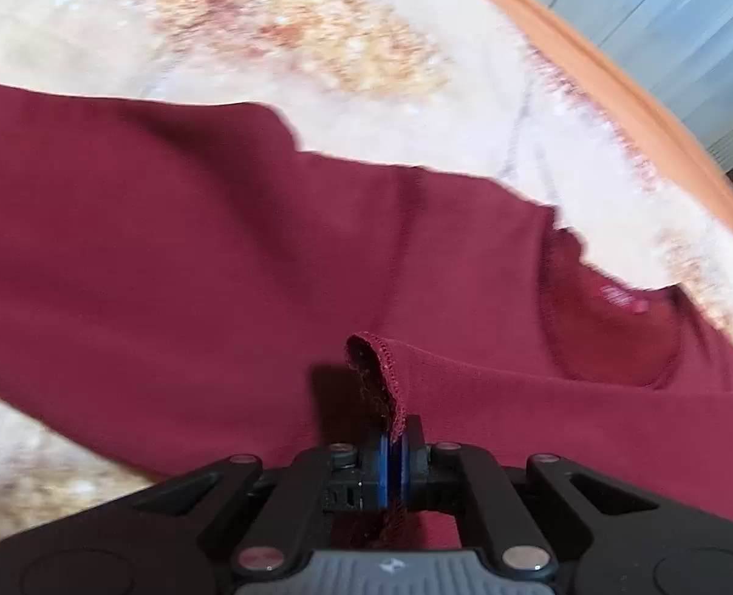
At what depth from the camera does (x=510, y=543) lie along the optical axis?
0.195 ft

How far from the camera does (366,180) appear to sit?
8.47 inches

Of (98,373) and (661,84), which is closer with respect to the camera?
(98,373)

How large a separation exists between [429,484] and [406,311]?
0.12 m

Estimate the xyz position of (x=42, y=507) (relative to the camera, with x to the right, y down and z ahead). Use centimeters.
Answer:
(-11.4, 7.1, 11.5)

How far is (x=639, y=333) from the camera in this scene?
28.6 cm

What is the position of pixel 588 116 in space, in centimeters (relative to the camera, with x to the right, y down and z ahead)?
(19.3, -16.3, 34.6)

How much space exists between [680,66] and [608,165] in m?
2.13

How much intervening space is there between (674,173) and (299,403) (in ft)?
3.13

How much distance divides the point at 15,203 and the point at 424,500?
18.2cm

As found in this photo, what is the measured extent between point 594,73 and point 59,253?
39.21 inches

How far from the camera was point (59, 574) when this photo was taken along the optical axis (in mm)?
47

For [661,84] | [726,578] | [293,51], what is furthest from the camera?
[661,84]

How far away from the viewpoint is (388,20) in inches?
10.88

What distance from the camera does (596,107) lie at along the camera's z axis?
35.7 centimetres

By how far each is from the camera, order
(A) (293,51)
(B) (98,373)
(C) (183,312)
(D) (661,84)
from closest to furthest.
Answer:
1. (B) (98,373)
2. (C) (183,312)
3. (A) (293,51)
4. (D) (661,84)

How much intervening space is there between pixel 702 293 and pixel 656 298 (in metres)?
0.11

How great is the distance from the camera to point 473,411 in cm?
17.6

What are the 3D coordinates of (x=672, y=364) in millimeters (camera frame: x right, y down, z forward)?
(237, 51, 293)

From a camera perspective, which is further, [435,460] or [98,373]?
[98,373]

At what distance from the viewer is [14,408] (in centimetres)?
12.1

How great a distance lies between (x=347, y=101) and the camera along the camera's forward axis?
0.784 feet

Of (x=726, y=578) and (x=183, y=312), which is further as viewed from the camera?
(x=183, y=312)
